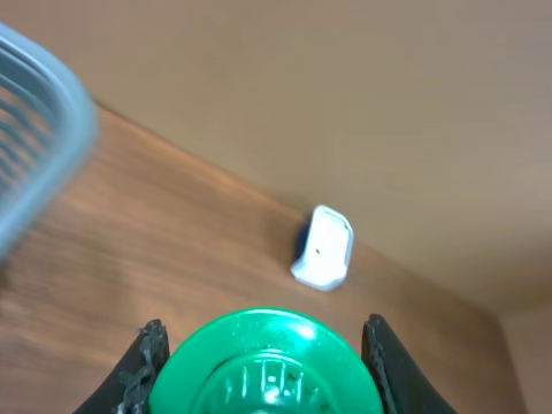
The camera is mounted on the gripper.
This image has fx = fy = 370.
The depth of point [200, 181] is 68.0 centimeters.
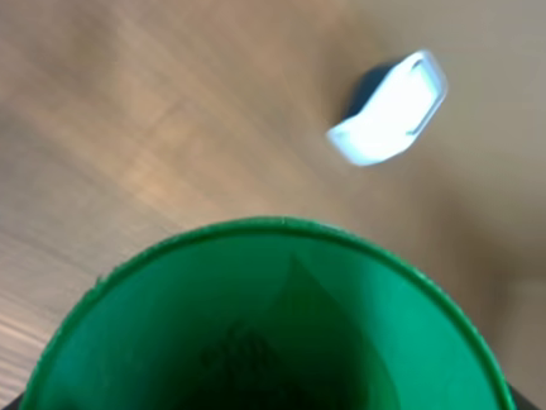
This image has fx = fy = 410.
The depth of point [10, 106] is 31.5 centimeters.
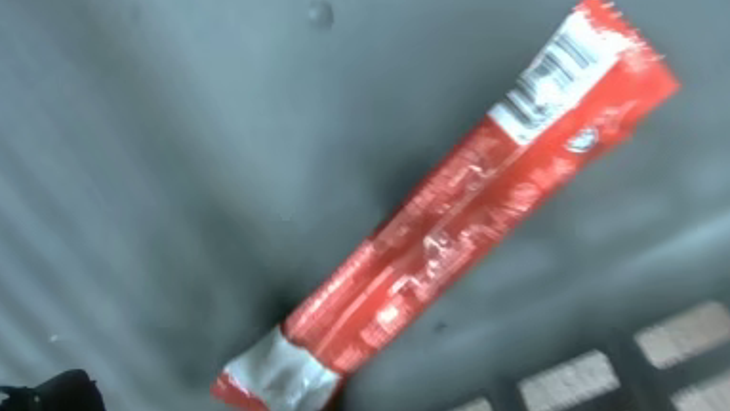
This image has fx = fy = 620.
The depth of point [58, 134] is 16.4 centimeters.
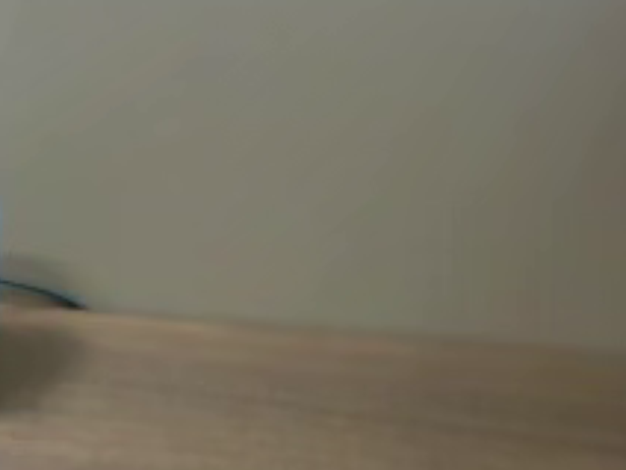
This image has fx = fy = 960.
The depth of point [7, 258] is 61.9 centimeters.
